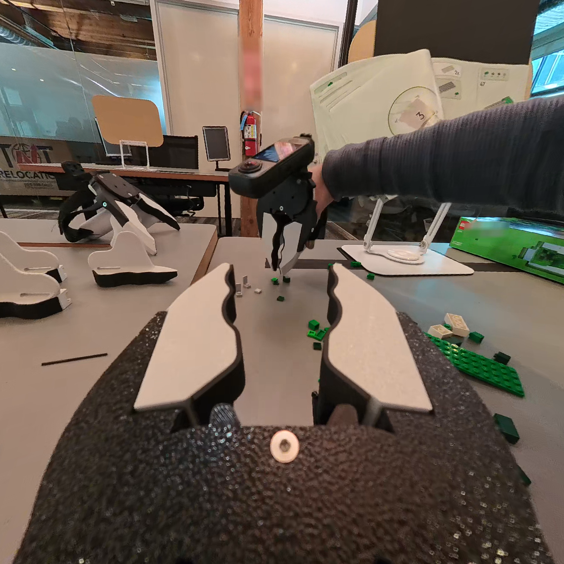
> In this picture, how far from the camera is point (387, 317) in inches?
3.5
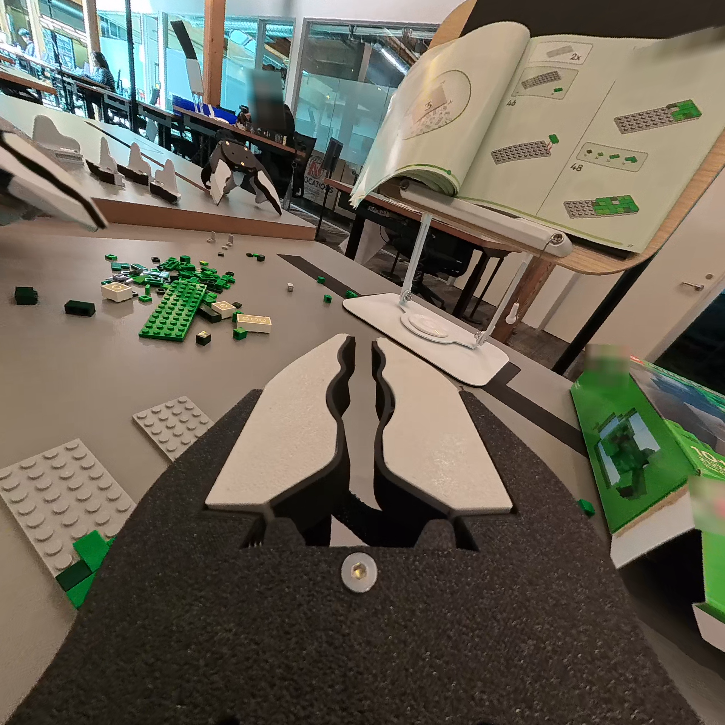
> In this picture, how far from the camera is point (374, 184) in inches?
13.5
